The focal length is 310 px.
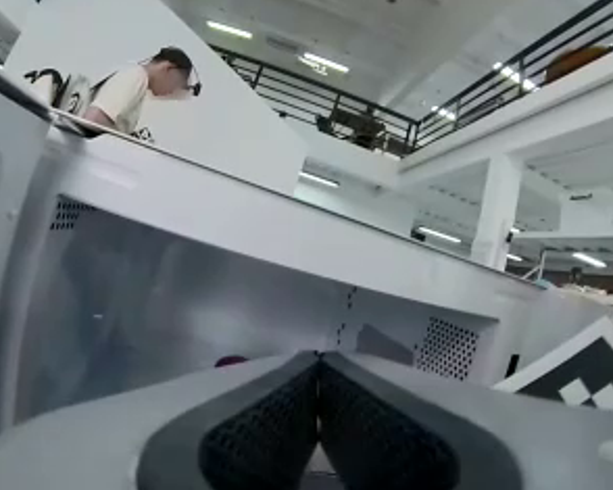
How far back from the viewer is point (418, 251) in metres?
0.180

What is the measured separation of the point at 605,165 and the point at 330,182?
12.951 feet

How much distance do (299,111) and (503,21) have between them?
357.9cm

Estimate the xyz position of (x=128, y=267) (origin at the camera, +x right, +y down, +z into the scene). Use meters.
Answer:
(-0.209, 0.030, 0.348)

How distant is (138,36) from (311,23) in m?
4.127

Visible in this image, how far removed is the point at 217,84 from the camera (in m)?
3.017

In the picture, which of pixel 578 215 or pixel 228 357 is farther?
pixel 578 215

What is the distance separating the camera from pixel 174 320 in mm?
399

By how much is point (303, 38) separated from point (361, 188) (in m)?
3.787

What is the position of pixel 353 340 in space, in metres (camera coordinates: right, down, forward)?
(0.059, 0.123, 0.396)

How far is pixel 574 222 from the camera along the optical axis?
74.37 inches

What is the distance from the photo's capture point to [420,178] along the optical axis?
14.340 feet

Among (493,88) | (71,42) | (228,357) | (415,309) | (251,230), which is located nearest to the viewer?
(251,230)

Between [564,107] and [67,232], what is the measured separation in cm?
313.6

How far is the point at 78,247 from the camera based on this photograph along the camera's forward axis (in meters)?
0.177

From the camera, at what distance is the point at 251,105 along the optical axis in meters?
3.128

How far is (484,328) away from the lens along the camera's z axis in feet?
0.717

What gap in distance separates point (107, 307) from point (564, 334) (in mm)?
449

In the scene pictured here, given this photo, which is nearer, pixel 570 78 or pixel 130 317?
pixel 130 317

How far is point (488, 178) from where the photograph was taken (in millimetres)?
2816

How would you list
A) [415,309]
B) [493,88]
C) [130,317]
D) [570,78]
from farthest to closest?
[493,88] → [570,78] → [130,317] → [415,309]

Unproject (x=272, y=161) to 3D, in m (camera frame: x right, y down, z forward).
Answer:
(-0.368, -0.871, 3.213)

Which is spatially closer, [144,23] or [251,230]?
[251,230]
